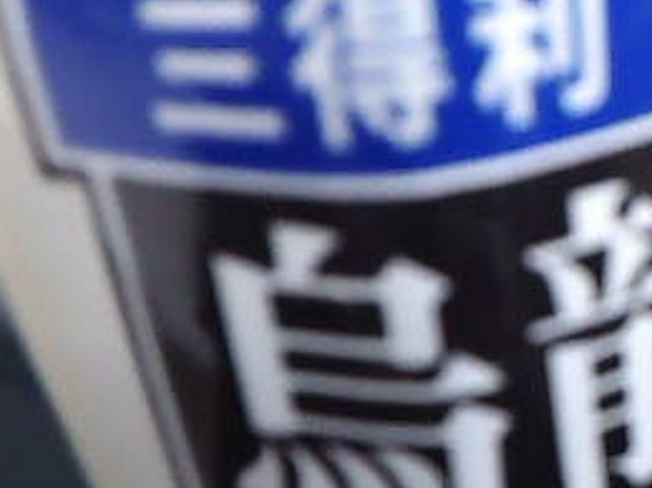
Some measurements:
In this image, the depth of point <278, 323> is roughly 0.060 metres.
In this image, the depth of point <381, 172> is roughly 0.057 metres.
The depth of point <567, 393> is 0.060 metres.
